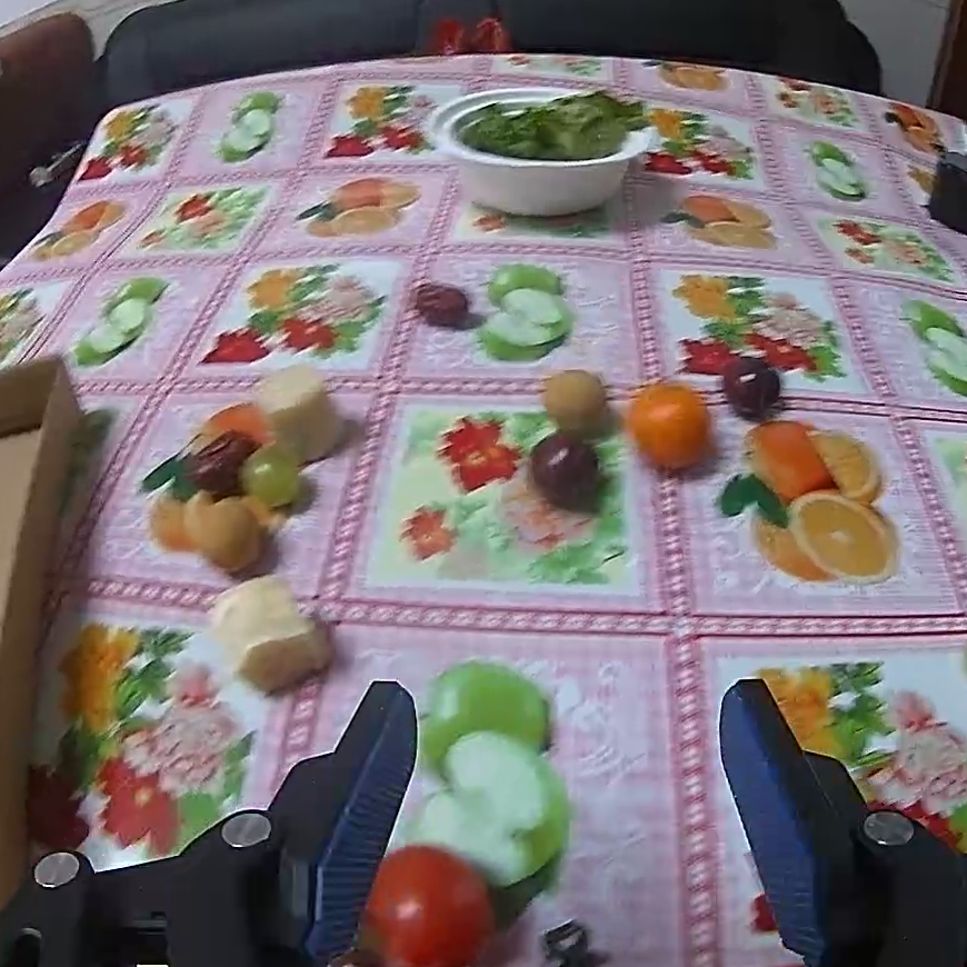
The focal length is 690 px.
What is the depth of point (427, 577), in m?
0.242
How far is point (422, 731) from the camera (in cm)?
20.4
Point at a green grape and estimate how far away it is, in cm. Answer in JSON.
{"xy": [269, 474], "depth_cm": 24.9}
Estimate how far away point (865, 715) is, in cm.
21.1
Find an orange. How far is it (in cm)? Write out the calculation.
Position in the image: (670, 424)
Endpoints: (668, 382), (668, 468)
Size in pixels = 468 - 382 = 86 px
Real size ≈ 3.4 cm
Depth = focal length * real size / size in pixels = 690 * 3.4 / 86 = 27.3 cm
